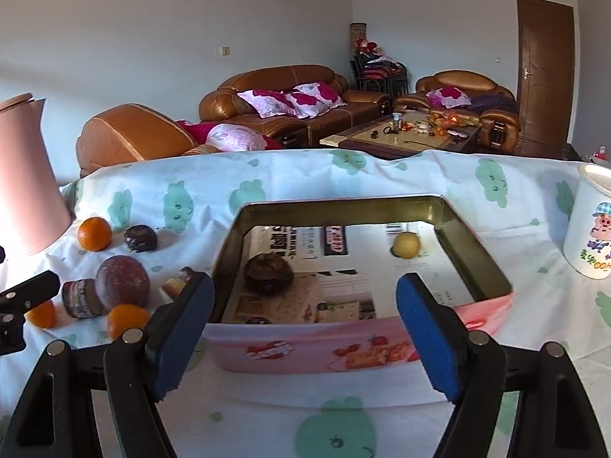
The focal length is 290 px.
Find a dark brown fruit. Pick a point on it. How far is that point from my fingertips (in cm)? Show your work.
Where the fingertips would meet: at (306, 279), depth ≈ 12.9 cm
Dark brown fruit: at (268, 272), depth ≈ 22.6 cm
Ahead = object depth - fingertip depth = 22.6 - 12.9 = 9.7 cm
Right of the fingertips ≈ -2.9 cm
Down from the fingertips ≈ 2.2 cm
Distance = √(ahead² + right² + down²) = √(9.7² + (-2.9)² + 2.2²) = 10.4 cm
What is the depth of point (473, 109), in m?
2.868
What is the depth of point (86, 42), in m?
1.545
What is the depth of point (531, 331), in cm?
15.6
